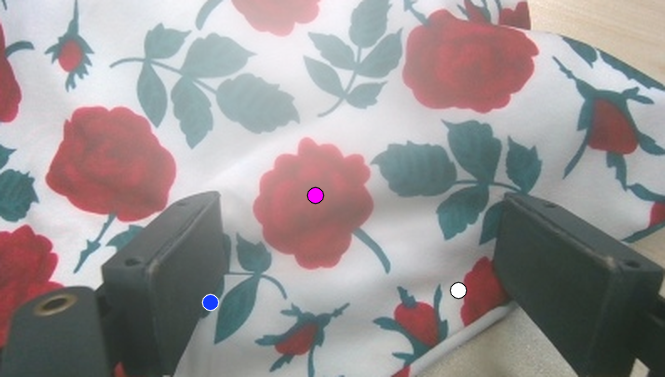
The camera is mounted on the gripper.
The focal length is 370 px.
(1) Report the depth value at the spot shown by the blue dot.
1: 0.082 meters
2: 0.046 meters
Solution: 1
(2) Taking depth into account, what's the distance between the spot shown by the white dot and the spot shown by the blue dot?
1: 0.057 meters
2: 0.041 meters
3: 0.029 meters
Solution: 1
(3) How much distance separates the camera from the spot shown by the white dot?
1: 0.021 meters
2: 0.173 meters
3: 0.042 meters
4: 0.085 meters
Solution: 4
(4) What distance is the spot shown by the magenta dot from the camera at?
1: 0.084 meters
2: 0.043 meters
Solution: 1
